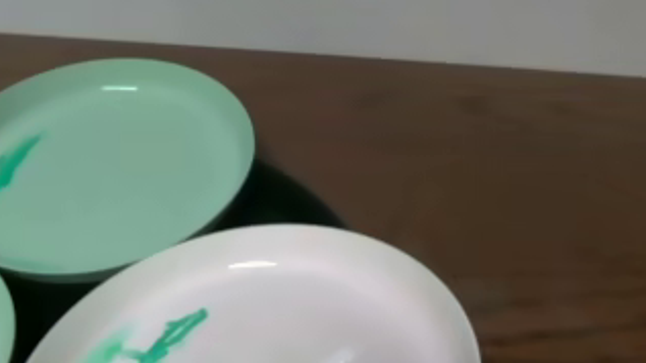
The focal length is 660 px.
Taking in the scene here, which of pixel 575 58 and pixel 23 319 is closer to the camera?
pixel 23 319

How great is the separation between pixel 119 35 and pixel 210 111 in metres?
0.237

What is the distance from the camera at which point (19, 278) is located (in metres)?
0.333

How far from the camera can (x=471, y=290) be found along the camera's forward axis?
0.353 metres

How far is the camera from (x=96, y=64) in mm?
443

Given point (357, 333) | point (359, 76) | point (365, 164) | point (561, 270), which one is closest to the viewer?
point (357, 333)

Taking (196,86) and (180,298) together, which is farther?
(196,86)

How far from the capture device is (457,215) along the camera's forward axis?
0.408 m

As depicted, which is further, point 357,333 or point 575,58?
point 575,58

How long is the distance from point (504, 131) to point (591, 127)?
69mm

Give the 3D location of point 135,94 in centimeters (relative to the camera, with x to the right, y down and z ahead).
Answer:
(-12.7, -5.9, 44.3)

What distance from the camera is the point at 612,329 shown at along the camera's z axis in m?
0.334

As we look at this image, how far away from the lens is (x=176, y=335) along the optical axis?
30.2 centimetres

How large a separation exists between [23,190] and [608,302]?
33.1 cm

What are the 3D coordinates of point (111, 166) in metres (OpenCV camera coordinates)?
(-0.129, -0.010, 0.401)

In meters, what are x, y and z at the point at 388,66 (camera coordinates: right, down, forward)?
(0.058, -0.103, 0.588)

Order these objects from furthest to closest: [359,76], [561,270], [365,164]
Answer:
1. [359,76]
2. [365,164]
3. [561,270]

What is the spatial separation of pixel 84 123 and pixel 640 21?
455mm

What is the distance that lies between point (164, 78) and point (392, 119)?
17.4cm

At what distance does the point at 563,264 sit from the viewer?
1.223ft

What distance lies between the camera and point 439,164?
0.456 metres

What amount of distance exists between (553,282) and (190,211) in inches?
7.95

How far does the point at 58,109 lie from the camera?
1.403 feet
